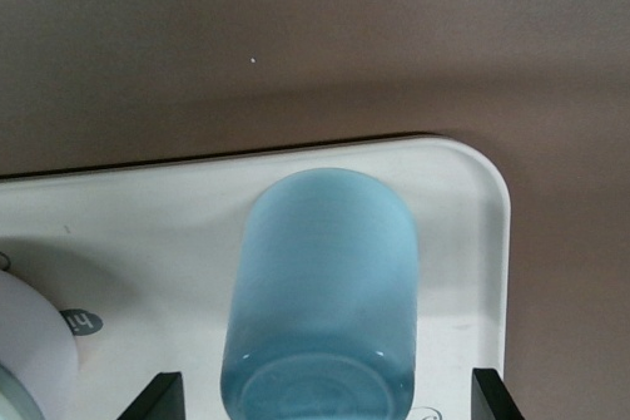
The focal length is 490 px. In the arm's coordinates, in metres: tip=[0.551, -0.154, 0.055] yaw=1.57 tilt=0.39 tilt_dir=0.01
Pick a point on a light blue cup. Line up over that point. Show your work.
Light blue cup: pixel (320, 356)
Where the gripper would land: (330, 379)
Error right in the picture ≈ 0.000 m
Error up in the picture ≈ 0.034 m
Picture right, in the arm's axes = (cos(yaw), sin(yaw)) = (cos(1.57), sin(1.57)) = (0.001, 1.000)
Picture up, in the arm's axes = (-sin(yaw), cos(yaw)) = (-1.000, 0.001)
Move = error right × picture right + error up × picture up = 0.000 × (0.001, 1.000) + 0.034 × (-1.000, 0.001) = (-0.034, 0.000) m
Target = tip + move = (0.551, -0.154) + (-0.034, 0.000) = (0.517, -0.154) m
Distance to move = √((-0.034)² + 0.000²) = 0.034 m
Lined up before the move (within 0.02 m)? 0.034 ≥ 0.02, so no
